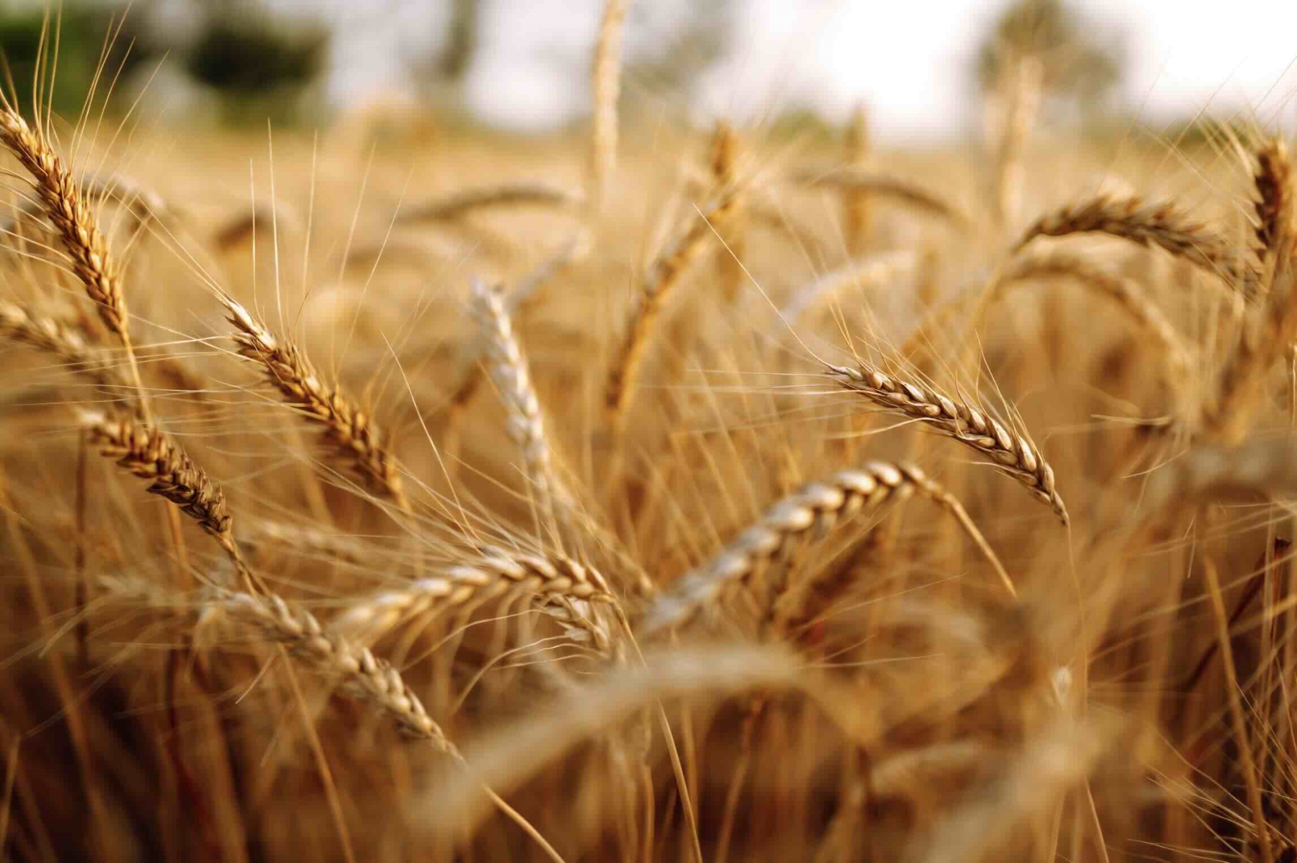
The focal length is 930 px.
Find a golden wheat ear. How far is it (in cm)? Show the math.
Location: (958, 427)
Edges: (829, 367), (1065, 507)
Apparent size = sqrt((1065 - 829)^2 + (507 - 367)^2) = 274 px
Physical size: about 7.8 cm
Distance = focal length * physical size / apparent size = 930 * 7.8 / 274 = 26.5 cm
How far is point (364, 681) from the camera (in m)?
0.264
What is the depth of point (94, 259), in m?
0.288
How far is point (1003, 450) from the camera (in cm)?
26.2
